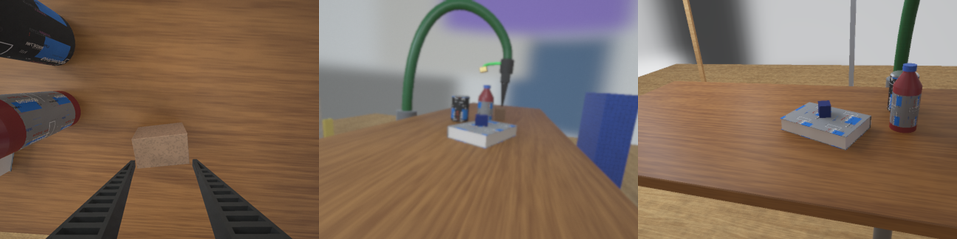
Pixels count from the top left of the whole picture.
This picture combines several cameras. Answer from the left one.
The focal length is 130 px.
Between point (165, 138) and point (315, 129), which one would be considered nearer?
point (165, 138)

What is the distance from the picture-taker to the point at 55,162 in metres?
0.26

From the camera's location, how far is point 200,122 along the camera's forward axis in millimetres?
229

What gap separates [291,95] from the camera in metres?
0.21

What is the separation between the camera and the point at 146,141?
0.599 ft

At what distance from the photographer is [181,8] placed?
18.5cm

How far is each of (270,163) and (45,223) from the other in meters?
0.51

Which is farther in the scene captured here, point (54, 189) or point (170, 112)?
point (54, 189)

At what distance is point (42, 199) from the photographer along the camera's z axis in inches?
11.21

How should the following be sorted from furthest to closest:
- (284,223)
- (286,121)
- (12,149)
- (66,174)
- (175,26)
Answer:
(284,223) → (66,174) → (286,121) → (175,26) → (12,149)

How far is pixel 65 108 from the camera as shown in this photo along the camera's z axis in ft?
0.64

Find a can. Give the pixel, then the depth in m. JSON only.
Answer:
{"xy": [34, 33], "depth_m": 0.136}

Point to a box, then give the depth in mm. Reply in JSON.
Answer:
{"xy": [161, 145], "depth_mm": 184}

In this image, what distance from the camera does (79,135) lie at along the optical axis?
0.24 metres

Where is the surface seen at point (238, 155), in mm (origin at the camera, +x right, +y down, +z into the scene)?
(147, 67, 245)

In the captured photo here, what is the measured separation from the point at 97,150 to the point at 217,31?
28.5 cm

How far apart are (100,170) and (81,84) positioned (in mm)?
165

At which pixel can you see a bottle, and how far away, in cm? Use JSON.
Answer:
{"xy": [34, 118], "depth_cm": 14.7}

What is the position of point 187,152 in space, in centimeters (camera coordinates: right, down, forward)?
(4.0, 4.7, 18.6)

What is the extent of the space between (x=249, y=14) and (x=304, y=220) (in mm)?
424
